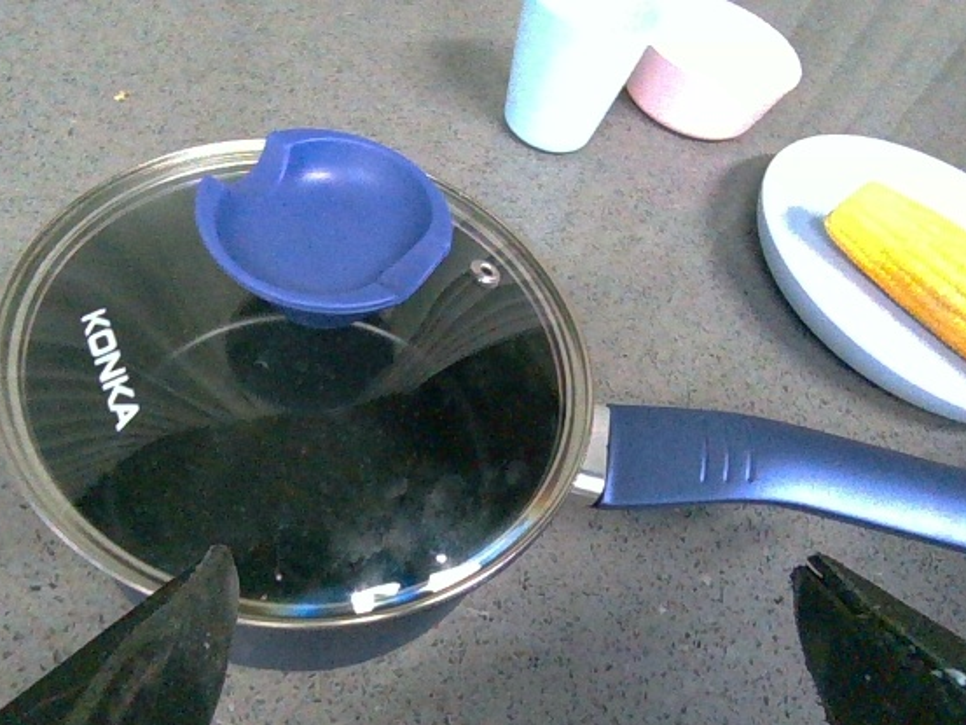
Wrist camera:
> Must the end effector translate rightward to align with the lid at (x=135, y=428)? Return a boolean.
False
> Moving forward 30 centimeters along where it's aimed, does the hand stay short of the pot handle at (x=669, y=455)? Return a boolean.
False
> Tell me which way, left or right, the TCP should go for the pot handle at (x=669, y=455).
right
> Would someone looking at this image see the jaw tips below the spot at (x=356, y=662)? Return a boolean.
False
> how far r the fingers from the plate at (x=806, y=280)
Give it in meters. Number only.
0.370
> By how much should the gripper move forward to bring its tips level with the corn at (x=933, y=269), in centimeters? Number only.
28.7
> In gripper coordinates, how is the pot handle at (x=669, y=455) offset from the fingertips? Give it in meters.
0.062 to the right, 0.048 down and 0.110 forward
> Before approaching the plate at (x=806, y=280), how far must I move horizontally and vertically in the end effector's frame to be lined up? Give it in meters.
0.198 to the right and 0.055 down
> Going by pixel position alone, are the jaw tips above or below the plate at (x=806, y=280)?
Below
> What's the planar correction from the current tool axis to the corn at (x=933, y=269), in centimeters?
25.4 to the right and 4.2 down
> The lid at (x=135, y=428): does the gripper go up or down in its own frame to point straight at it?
down
